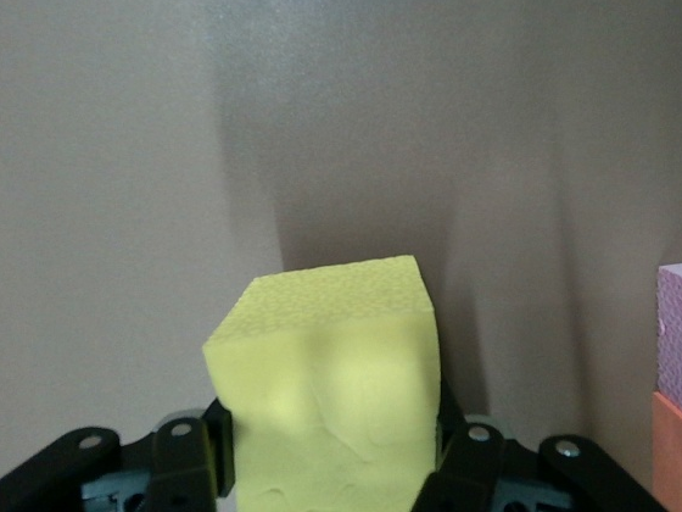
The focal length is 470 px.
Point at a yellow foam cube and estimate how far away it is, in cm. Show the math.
Location: (323, 360)
Endpoints: (227, 408), (438, 378)
Span in pixels = sqrt((438 - 227)^2 + (408 - 378)^2) = 213 px
Real span ≈ 5.4 cm
Depth = focal length * real span / span in pixels = 470 * 5.4 / 213 = 11.9 cm
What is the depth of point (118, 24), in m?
0.180
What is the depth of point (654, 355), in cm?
21.1
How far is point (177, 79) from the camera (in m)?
0.184
